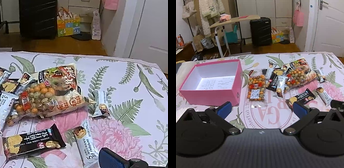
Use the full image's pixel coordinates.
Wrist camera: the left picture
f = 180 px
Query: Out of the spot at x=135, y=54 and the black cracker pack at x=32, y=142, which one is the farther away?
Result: Looks like the spot at x=135, y=54.
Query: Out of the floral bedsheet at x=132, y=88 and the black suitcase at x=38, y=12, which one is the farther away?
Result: Looks like the black suitcase.
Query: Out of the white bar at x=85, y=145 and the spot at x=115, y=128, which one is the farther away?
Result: Looks like the spot at x=115, y=128.
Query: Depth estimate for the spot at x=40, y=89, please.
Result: Maybe 42.4 cm.
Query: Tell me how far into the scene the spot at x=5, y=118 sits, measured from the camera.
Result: Maybe 37.7 cm.
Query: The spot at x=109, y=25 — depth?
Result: Somewhere near 164.2 cm.
